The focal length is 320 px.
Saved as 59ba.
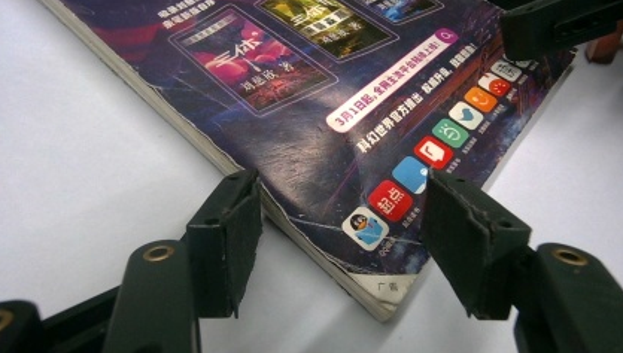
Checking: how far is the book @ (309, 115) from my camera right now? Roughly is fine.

around 128 mm

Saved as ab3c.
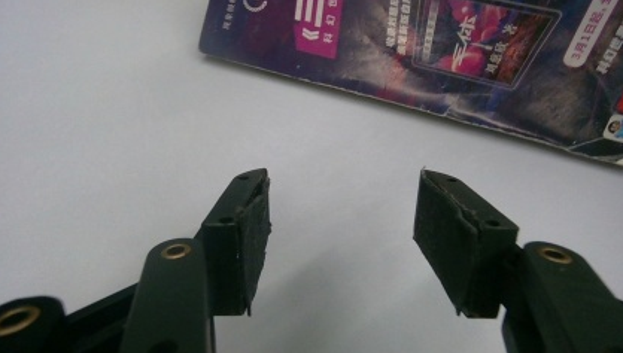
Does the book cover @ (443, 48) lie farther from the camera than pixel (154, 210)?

yep

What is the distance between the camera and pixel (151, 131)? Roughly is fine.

around 163 mm

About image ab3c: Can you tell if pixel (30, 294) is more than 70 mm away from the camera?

yep

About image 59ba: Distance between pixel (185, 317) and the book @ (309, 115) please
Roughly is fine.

around 94 mm

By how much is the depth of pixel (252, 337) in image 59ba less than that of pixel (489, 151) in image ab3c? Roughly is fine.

85 mm

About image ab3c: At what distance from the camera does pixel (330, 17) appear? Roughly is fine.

around 181 mm

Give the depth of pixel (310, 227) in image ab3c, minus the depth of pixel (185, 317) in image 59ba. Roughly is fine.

92 mm

